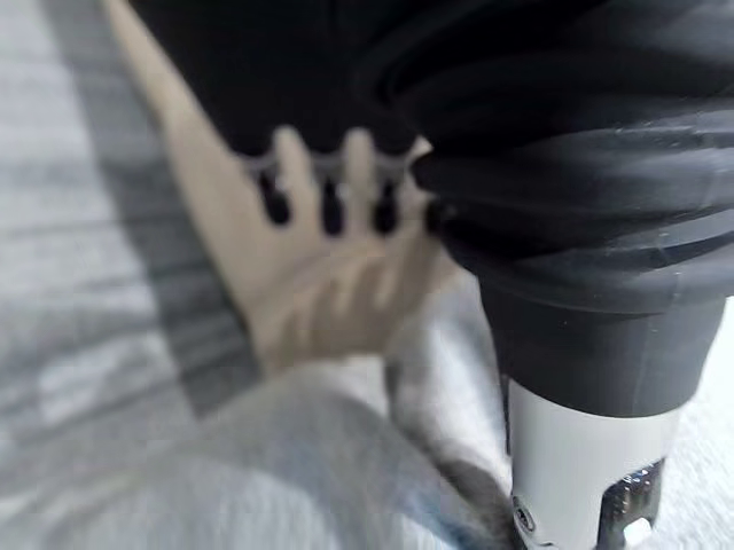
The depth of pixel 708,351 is 7.4 cm.
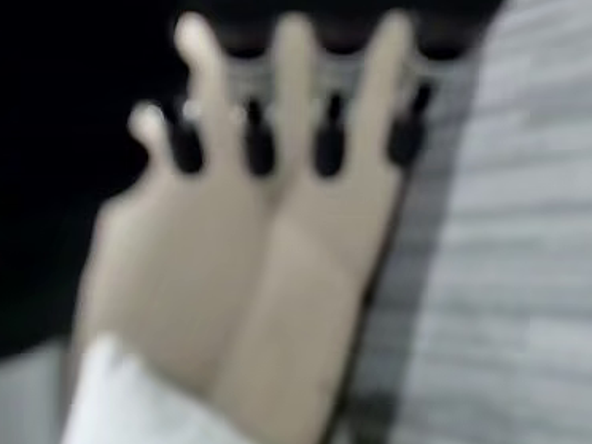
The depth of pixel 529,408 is 47.1 cm.
